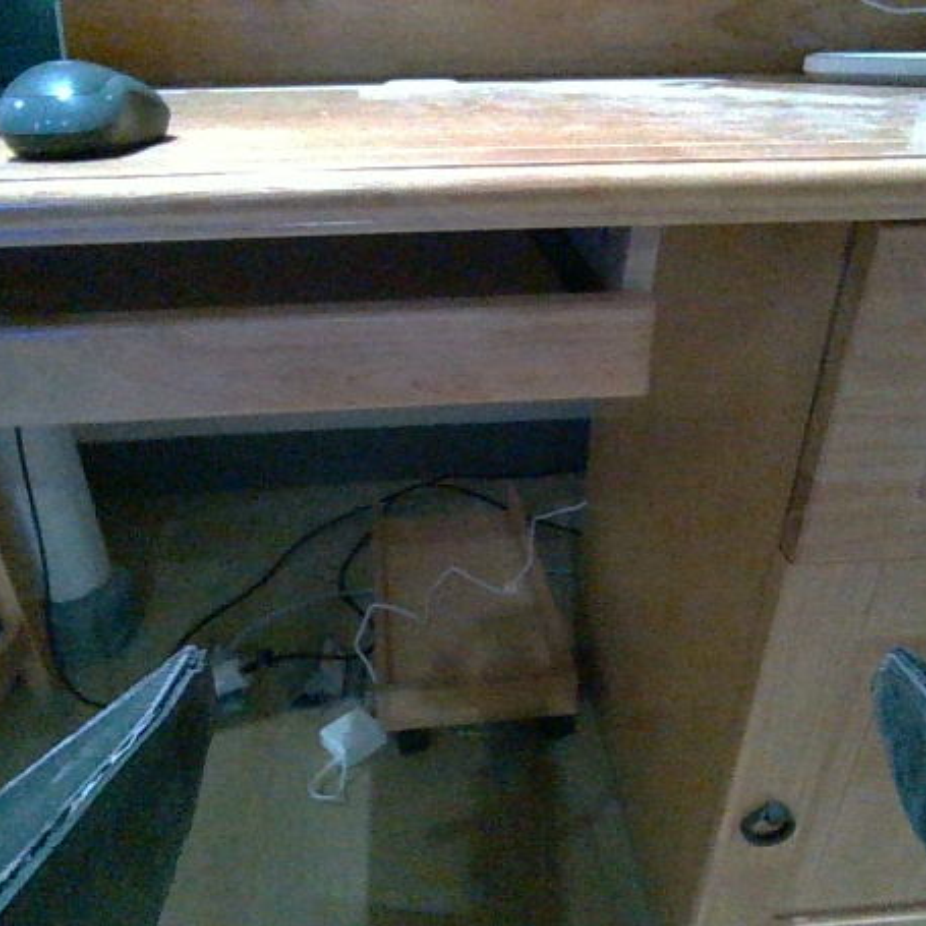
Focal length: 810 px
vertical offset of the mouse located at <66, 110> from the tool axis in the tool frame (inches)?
1.5 inches up.

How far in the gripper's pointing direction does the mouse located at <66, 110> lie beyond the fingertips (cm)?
33.1 centimetres.

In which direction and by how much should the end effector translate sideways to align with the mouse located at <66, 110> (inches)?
7.7 inches to the left.

